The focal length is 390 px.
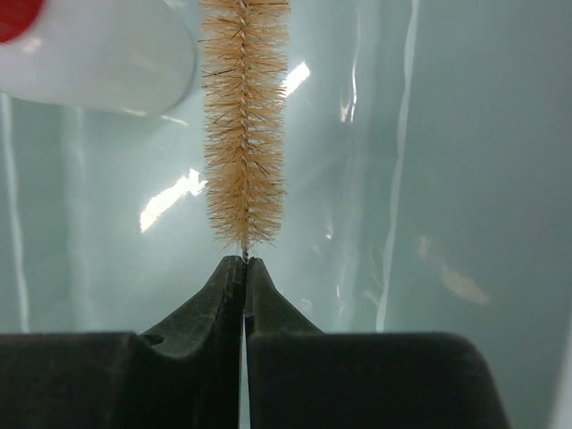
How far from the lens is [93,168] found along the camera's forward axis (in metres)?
0.211

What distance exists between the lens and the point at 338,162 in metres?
0.212

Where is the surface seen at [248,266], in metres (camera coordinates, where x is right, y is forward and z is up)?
(-0.013, 0.128, -0.017)

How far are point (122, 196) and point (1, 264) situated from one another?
0.068 meters

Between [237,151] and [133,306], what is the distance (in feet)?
0.506

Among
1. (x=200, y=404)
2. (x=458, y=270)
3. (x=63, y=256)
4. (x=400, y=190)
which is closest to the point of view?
(x=200, y=404)

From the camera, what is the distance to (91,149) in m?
0.209

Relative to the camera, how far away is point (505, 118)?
106 mm

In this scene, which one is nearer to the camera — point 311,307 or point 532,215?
point 532,215

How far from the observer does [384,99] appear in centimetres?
19.4

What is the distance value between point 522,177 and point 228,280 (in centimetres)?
8.2

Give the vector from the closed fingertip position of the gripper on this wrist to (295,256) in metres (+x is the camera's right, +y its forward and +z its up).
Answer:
(0.020, 0.073, -0.004)

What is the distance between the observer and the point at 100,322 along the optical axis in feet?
0.764

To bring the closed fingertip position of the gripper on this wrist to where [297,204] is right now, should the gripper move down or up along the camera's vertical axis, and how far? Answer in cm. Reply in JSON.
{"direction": "up", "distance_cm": 2.5}

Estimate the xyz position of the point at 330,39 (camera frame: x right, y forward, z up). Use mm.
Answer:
(22, 200, 89)

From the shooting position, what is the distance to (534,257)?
9.3cm

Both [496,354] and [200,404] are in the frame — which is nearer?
[200,404]

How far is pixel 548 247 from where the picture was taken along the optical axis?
0.088 metres

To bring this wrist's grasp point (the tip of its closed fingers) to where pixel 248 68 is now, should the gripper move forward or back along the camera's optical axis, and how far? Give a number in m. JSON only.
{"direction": "back", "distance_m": 0.035}

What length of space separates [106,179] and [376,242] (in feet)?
0.504

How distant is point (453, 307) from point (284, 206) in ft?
0.350

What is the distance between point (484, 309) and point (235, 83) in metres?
0.097

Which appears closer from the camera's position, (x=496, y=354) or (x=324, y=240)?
(x=496, y=354)

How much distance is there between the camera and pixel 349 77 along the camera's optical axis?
0.204m

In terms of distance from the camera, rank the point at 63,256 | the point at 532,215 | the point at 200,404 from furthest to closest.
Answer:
the point at 63,256 > the point at 532,215 > the point at 200,404

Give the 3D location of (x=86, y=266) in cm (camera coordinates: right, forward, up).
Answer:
(-12.0, 22.3, -3.1)

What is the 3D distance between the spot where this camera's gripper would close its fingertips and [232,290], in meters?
0.042
